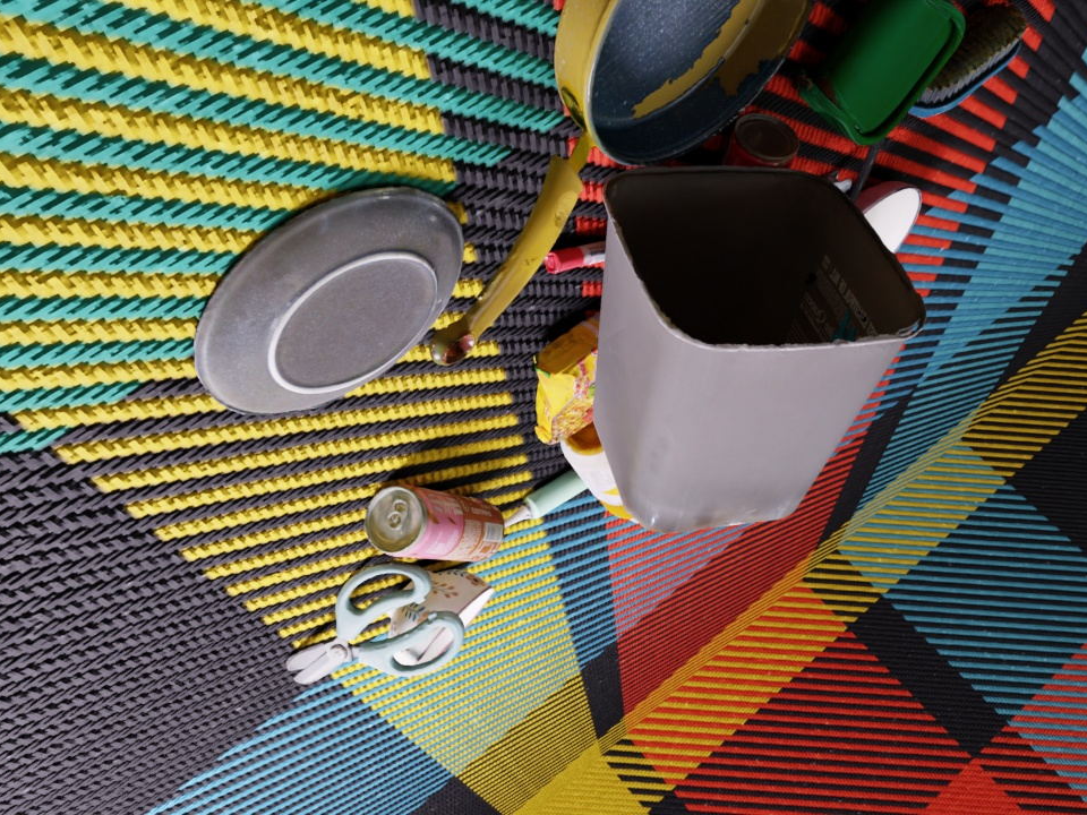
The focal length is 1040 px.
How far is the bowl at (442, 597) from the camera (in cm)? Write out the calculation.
Opposite edges: (473, 573), (394, 660)
True size ≈ 11.2 cm
Apparent size = √((473 − 394)² + (660 − 573)²) = 118 px
Distance = focal length × true size / apparent size = 1040 × 11.2 / 118 = 98.7 cm
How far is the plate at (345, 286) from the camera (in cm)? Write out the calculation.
Opposite edges: (202, 385), (455, 216)
True size ≈ 18.2 cm
Apparent size = √((455 − 202)² + (385 − 216)²) = 304 px
Distance = focal length × true size / apparent size = 1040 × 18.2 / 304 = 62.3 cm
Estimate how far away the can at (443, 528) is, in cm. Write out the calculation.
Opposite edges: (365, 518), (503, 529)
True size ≈ 11.9 cm
Apparent size = √((503 − 365)² + (529 − 518)²) = 138 px
Distance = focal length × true size / apparent size = 1040 × 11.9 / 138 = 89.7 cm
